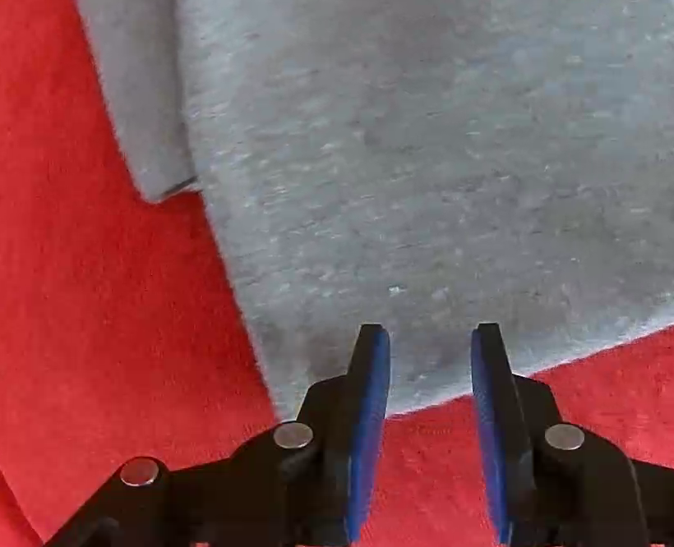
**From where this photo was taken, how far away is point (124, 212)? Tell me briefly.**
The range from the camera to point (124, 212) is 16.4 cm.

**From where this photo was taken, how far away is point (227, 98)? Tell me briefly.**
The range from the camera to point (227, 98) is 12.8 cm.

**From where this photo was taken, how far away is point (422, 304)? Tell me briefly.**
The range from the camera to point (422, 304) is 13.0 cm.

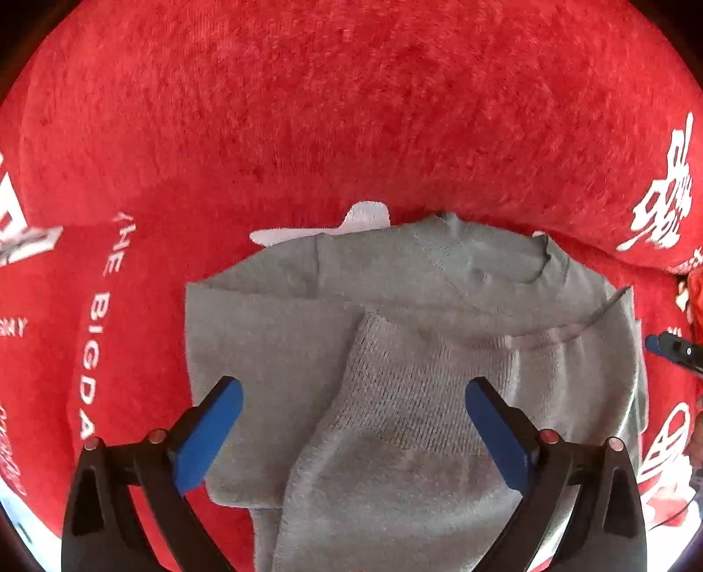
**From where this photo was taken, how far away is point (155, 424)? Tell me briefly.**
The range from the camera to point (155, 424) is 13.8 cm.

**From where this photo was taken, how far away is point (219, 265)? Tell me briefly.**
The range from the camera to point (219, 265) is 18.6 cm.

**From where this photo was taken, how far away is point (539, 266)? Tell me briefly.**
The range from the camera to point (539, 266) is 20.9 cm.

